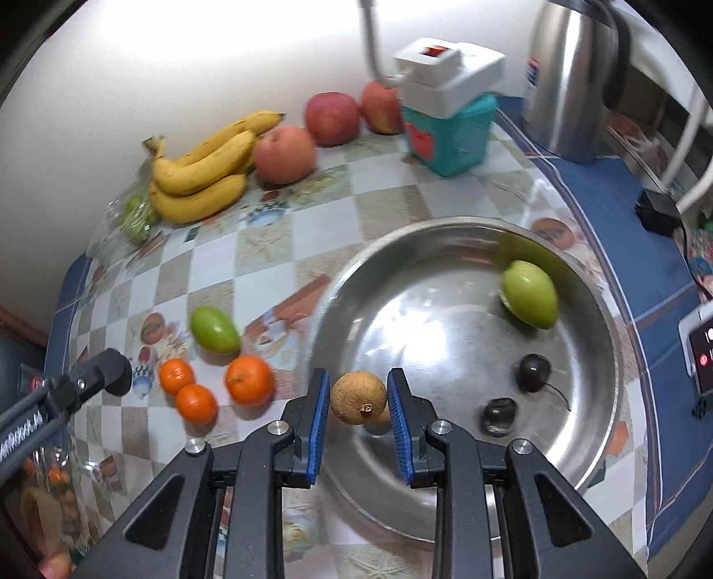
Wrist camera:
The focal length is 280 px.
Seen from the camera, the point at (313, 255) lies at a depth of ten inches.
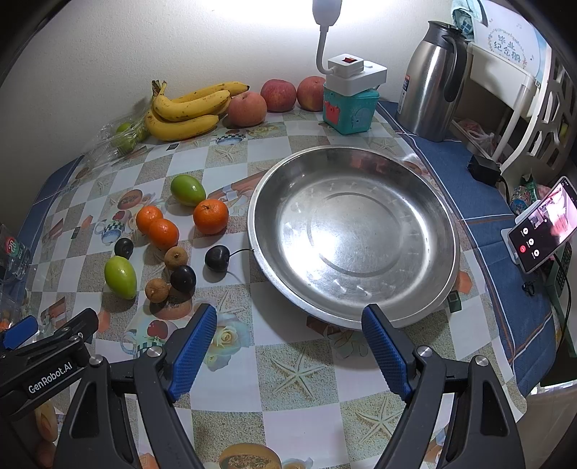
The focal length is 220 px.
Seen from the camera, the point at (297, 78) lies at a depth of fifteen inches.
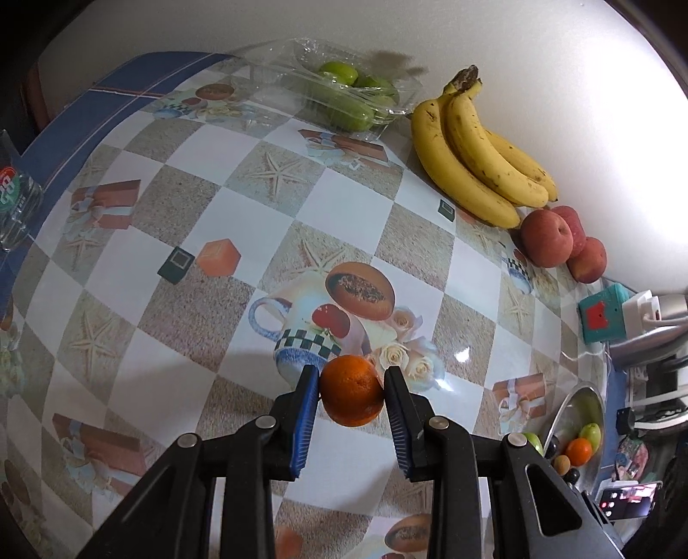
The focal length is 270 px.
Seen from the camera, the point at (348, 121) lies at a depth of nine inches.
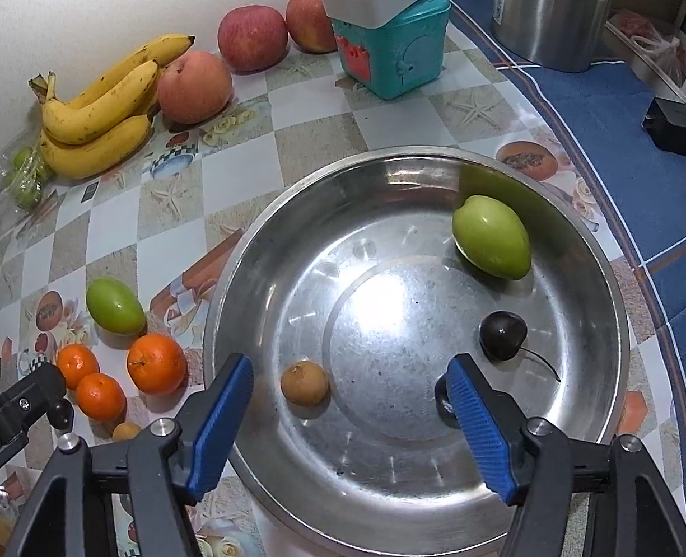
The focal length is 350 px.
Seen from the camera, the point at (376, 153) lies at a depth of eight inches.
